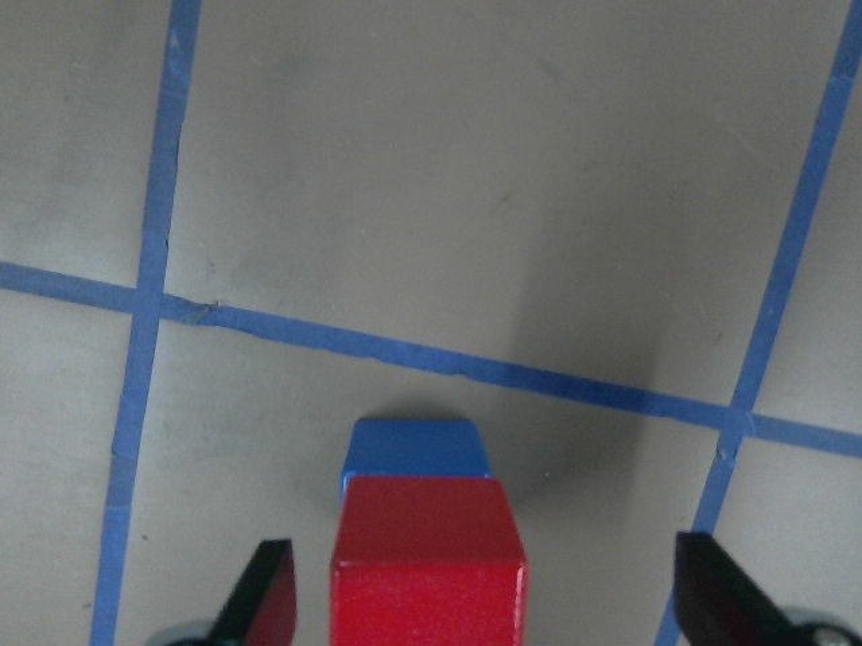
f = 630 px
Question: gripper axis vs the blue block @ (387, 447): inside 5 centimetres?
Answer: Yep

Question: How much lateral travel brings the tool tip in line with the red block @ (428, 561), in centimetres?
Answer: Left: 1.3 centimetres

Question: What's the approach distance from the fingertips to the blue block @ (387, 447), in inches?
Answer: Approximately 2.4 inches

